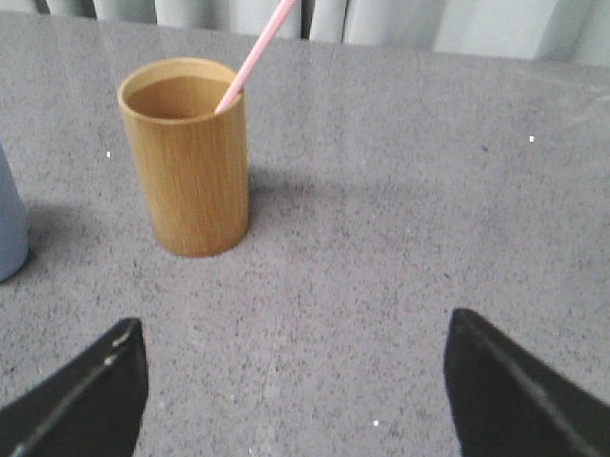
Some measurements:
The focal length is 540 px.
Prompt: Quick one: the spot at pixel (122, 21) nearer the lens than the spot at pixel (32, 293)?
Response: no

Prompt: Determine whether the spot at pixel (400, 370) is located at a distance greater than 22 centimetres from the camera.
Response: yes

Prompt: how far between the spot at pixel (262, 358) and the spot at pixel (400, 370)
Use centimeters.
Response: 9.2 centimetres

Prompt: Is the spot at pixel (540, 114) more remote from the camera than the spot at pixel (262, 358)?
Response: yes

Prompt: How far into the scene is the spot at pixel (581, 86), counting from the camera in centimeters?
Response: 61.9 centimetres

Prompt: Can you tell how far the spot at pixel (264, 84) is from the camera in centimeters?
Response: 60.4 centimetres

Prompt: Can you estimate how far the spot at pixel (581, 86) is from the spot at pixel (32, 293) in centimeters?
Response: 59.6 centimetres

